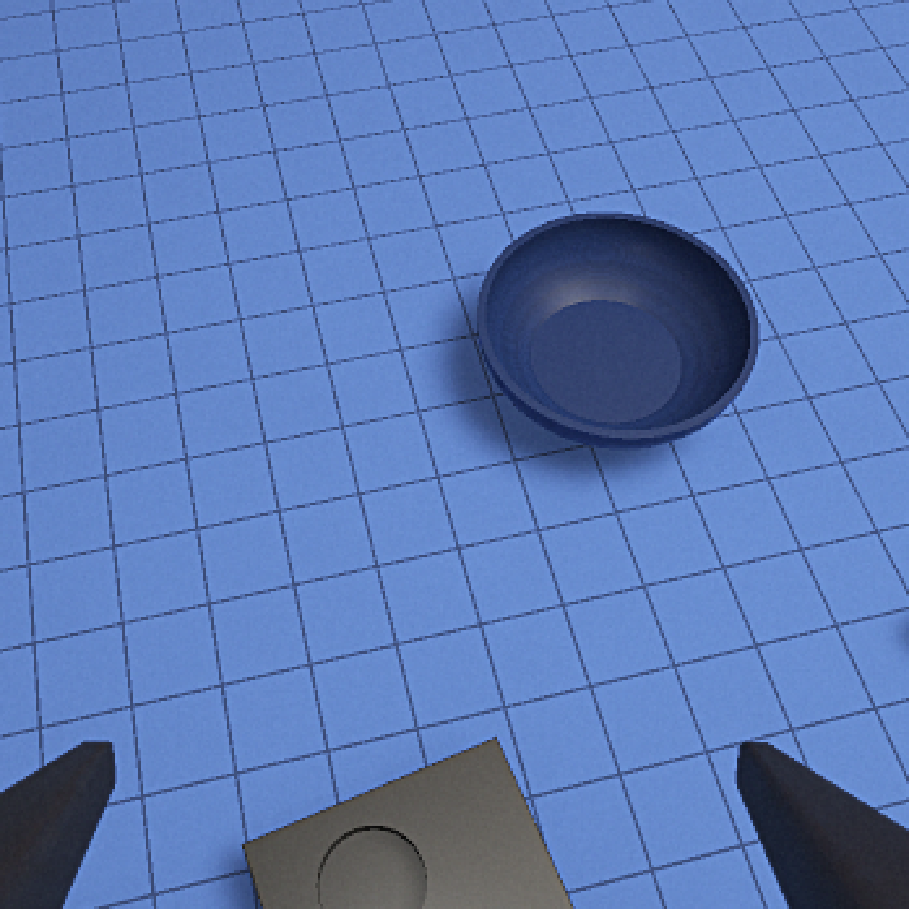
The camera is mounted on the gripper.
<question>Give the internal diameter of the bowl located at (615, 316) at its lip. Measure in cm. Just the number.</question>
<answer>7.7</answer>
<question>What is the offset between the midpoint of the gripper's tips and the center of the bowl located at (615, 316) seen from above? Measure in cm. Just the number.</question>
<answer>17.2</answer>
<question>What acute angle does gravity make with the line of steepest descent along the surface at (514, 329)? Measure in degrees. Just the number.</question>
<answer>52</answer>
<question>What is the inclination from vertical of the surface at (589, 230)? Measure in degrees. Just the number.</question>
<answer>16</answer>
